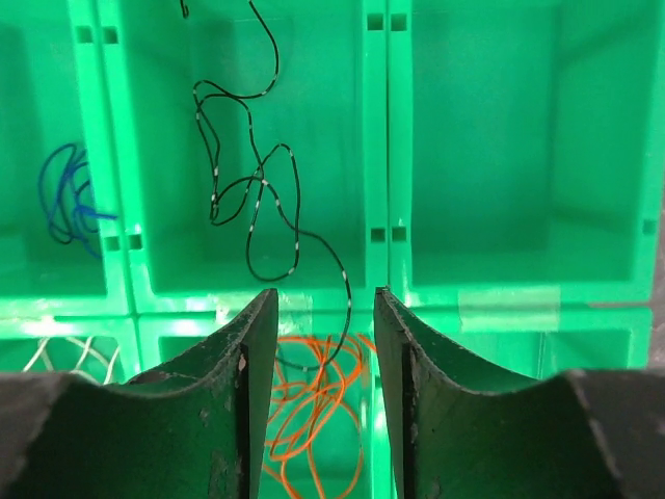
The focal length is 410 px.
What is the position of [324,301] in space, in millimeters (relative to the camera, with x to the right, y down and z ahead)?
(-3, 24, 188)

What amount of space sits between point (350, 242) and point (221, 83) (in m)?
0.124

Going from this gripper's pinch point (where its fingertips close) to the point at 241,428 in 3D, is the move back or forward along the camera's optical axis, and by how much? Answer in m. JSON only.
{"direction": "back", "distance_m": 0.063}

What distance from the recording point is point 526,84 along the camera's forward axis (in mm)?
240

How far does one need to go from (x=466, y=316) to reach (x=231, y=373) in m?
0.135

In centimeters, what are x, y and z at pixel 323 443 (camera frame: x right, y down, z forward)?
(-0.5, 13.5, 28.2)

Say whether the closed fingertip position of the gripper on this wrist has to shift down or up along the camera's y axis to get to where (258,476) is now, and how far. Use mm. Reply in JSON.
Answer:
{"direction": "down", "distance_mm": 43}

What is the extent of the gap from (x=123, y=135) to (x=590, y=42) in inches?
9.10

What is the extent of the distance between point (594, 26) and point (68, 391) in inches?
10.16

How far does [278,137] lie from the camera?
247 mm

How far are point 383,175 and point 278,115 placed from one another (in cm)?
10.0

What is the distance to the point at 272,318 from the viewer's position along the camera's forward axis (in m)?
0.134

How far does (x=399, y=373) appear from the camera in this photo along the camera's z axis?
9.8 centimetres

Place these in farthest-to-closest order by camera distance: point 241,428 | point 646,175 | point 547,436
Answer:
point 646,175
point 241,428
point 547,436

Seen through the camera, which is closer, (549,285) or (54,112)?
(549,285)

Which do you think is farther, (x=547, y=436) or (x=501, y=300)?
(x=501, y=300)

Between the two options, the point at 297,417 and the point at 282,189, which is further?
the point at 297,417

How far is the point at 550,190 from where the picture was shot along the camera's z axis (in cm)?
25.1

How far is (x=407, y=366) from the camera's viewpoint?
9.0cm

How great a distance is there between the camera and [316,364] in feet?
0.885

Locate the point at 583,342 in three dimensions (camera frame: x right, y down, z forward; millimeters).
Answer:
(138, 51, 220)

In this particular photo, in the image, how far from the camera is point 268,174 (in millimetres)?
252

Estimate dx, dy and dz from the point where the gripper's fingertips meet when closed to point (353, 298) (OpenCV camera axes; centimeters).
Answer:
(1.3, 0.4, 3.8)

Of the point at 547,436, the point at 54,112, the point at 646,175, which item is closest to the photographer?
the point at 547,436

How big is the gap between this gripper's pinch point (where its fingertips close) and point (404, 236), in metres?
0.054

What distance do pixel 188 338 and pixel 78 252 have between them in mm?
115

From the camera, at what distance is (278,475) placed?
280mm
